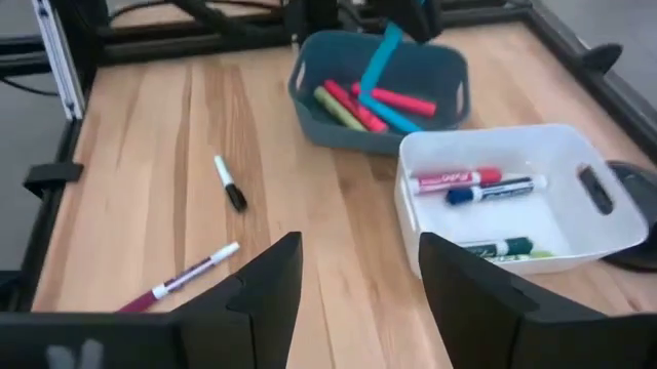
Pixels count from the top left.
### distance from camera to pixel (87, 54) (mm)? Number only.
488

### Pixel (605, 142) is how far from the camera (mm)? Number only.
440

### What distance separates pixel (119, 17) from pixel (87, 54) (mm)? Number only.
121

